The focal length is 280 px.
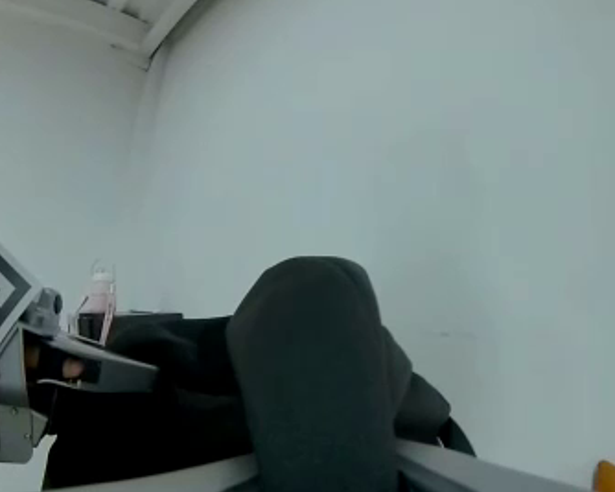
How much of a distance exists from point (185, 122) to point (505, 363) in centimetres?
145.1

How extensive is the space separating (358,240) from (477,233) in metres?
0.238

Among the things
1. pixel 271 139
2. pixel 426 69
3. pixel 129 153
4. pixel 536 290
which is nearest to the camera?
pixel 536 290

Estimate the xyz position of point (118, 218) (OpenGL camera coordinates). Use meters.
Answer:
(-1.075, 0.182, -1.484)

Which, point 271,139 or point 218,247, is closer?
point 271,139

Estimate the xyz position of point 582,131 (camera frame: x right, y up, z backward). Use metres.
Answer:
(0.437, 0.212, -0.318)

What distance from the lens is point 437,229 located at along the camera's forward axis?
467 millimetres

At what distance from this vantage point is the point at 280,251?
71.4cm

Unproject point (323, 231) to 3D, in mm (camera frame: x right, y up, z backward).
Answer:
(35, 34, -633)

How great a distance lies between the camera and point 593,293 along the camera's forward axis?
28.3 cm

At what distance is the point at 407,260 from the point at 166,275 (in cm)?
102.7

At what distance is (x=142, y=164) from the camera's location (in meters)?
1.494

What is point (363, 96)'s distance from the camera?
0.612m

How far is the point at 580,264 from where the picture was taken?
30.3cm

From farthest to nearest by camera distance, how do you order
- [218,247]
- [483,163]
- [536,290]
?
1. [218,247]
2. [483,163]
3. [536,290]

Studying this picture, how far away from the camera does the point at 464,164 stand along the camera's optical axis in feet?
1.470

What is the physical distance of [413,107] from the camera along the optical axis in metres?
0.529

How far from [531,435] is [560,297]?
0.783 ft

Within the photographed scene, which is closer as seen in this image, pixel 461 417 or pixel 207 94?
pixel 461 417

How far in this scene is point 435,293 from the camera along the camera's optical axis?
0.452 metres

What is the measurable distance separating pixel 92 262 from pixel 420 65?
1.663 meters

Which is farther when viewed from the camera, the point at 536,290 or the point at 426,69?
the point at 426,69

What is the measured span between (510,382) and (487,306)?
0.135 metres
